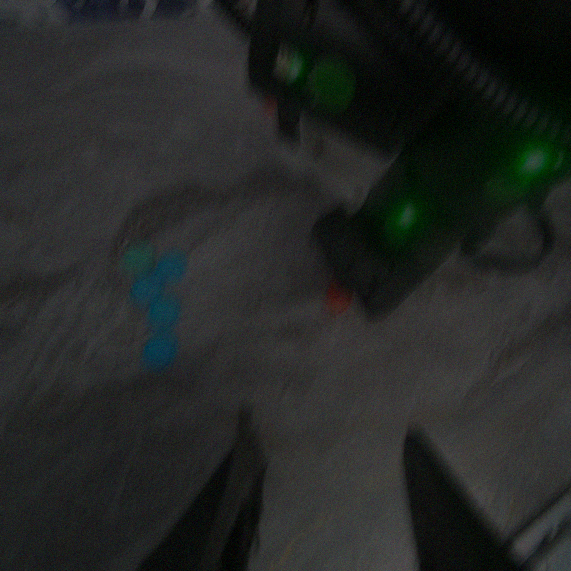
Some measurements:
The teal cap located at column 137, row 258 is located 0.281 meters from the end effector's fingertips.
